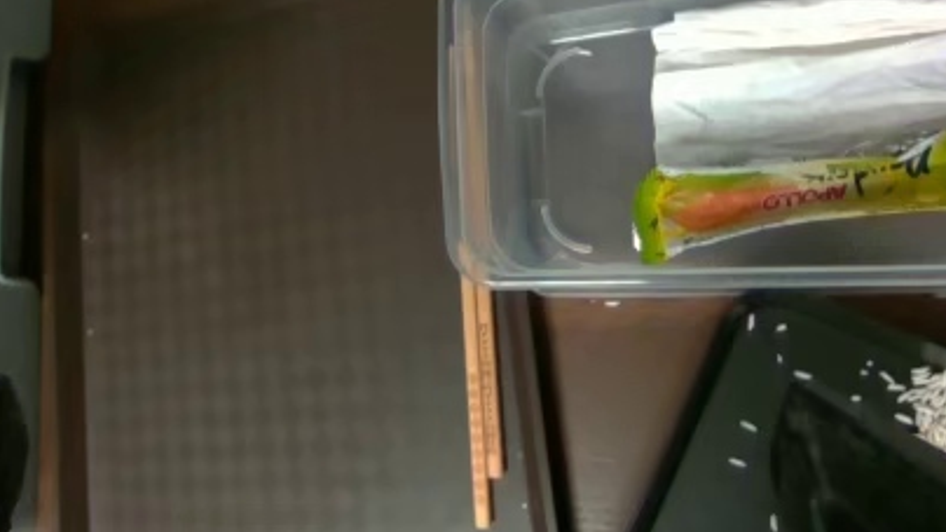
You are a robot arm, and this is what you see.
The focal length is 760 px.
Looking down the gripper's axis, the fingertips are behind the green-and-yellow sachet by 20.5 cm.
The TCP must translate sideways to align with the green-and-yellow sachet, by 17.0 cm right.
